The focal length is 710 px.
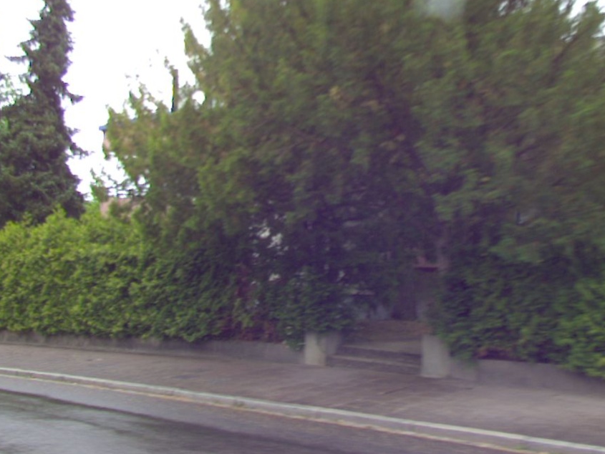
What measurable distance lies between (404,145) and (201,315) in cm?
661

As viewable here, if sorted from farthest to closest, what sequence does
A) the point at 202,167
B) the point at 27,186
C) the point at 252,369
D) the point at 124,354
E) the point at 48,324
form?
the point at 27,186 > the point at 48,324 > the point at 124,354 > the point at 252,369 > the point at 202,167

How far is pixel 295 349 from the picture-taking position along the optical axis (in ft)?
42.6

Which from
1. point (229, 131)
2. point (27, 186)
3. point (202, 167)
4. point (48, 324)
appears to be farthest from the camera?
point (27, 186)

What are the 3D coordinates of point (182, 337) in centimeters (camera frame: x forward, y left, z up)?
(1507, 251, -227)

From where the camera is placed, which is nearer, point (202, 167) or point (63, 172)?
point (202, 167)

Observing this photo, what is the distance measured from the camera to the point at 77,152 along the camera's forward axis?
2651 cm

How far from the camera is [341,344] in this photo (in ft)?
42.0

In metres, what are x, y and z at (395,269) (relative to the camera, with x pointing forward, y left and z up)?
(13.61, -1.79, -0.80)

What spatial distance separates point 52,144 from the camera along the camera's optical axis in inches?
987

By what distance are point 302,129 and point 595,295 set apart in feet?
14.1

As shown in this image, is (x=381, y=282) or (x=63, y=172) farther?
(x=63, y=172)

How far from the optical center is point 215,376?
11900mm

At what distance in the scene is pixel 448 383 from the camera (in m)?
10.3

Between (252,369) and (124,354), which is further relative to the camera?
(124,354)

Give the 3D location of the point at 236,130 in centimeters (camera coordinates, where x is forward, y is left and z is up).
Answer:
(928, 83, 119)

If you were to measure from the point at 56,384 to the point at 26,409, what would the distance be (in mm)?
7591

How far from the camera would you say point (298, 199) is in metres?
11.0

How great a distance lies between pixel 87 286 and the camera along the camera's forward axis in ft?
56.7

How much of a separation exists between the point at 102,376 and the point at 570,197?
8.25 meters

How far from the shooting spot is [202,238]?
14.2 meters

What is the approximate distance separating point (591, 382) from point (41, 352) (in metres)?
12.7

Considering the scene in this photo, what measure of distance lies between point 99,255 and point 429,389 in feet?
31.3
